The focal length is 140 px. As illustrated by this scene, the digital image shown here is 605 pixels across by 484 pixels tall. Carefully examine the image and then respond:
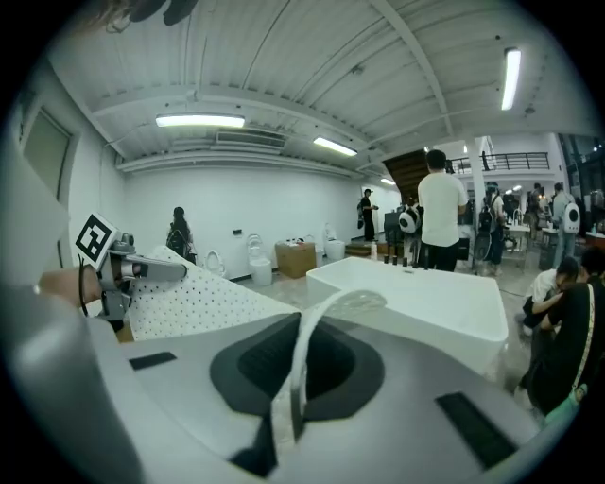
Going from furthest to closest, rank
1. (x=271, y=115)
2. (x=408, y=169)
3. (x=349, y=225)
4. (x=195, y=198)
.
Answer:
1. (x=349, y=225)
2. (x=408, y=169)
3. (x=195, y=198)
4. (x=271, y=115)

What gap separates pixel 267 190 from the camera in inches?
112.80

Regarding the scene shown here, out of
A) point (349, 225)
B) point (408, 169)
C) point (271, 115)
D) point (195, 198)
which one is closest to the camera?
point (271, 115)

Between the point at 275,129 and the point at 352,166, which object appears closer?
the point at 275,129

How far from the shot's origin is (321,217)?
364.1cm

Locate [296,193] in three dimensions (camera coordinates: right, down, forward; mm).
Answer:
(-196, -1060, 3219)

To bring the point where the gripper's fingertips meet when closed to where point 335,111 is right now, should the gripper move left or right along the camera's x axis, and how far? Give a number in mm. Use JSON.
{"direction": "right", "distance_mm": 459}

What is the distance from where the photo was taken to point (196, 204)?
2183mm

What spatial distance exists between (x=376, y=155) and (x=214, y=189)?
145.88 inches

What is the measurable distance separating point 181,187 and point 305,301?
9.238 feet

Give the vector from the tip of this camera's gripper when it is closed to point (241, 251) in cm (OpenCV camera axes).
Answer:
(-123.4, 19.9, 256.0)

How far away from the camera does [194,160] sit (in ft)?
6.067

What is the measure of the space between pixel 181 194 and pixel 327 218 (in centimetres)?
328.3

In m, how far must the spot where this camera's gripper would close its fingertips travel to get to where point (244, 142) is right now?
2.630

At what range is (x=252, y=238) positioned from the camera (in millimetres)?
2552

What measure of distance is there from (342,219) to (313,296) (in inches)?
123.95

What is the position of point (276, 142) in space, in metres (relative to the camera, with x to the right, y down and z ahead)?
(-0.499, -1.707, 2.219)

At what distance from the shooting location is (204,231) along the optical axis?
7.516ft

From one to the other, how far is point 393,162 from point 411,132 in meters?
1.109

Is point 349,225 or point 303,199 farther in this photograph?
point 349,225

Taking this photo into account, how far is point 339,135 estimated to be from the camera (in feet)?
7.750

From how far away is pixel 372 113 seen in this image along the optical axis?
1708 mm

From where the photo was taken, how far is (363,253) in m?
3.484

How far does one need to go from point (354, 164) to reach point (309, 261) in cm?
295.5

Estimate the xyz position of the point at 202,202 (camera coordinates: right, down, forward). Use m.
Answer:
(-1.854, -0.660, 2.241)

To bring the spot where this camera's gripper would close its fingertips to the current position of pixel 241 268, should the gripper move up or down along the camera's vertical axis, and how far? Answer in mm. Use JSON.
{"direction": "down", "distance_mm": 541}
